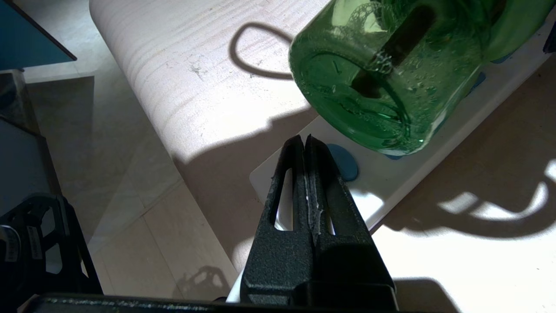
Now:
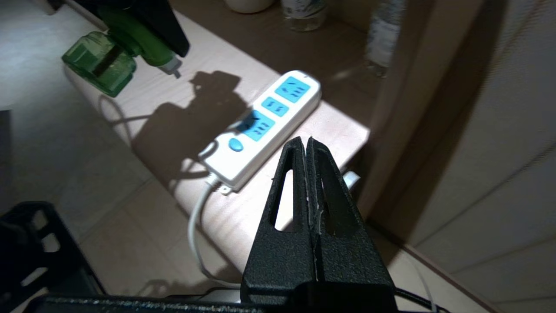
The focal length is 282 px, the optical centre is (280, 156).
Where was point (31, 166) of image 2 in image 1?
[73, 81]
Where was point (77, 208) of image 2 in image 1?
[118, 129]
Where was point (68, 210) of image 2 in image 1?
[110, 130]
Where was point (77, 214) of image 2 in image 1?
[118, 135]
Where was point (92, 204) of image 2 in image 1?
[132, 126]
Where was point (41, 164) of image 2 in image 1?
[82, 80]
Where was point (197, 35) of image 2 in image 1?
out of view
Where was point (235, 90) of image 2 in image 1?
out of view
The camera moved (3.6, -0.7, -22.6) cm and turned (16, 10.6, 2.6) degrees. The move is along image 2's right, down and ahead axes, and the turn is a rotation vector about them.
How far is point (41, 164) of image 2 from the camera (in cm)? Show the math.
Match in image 1: (82, 80)
Lens distortion: small
Without the rotation = (82, 80) rotated by (-16, -10.6, -2.6) degrees = (-1, 166)
Disparity in x = -1 − 41 = -42 px
Pixels from centre = -1 − 280 = -281 px
Depth = (focal length × move right − pixels from centre × move ahead) / disparity = (282 × 3.6 − (-281) × (-22.6)) / (-42) = (1015.2 − 6350.6) / (-42) = -5335.4 / (-42) = 127.0 cm
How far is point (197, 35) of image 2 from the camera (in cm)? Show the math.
Match in image 1: out of view, so can't triangulate
Depth ≈ 47.3 cm
